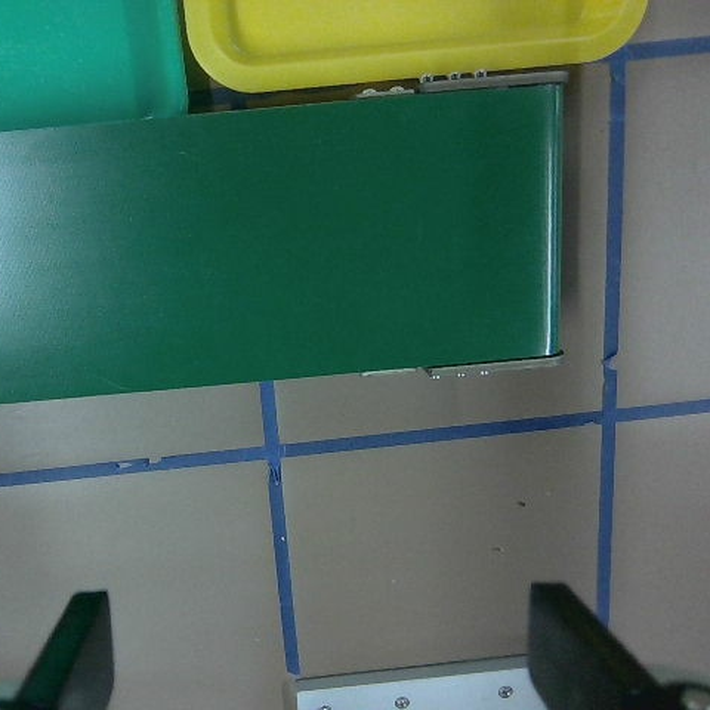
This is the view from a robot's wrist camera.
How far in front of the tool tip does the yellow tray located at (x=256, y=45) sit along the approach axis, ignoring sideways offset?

~0.282 meters.

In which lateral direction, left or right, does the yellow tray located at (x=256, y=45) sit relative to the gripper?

Left.

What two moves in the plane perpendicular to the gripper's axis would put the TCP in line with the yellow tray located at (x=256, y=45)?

Left by 0.018 meters / up by 0.216 meters.

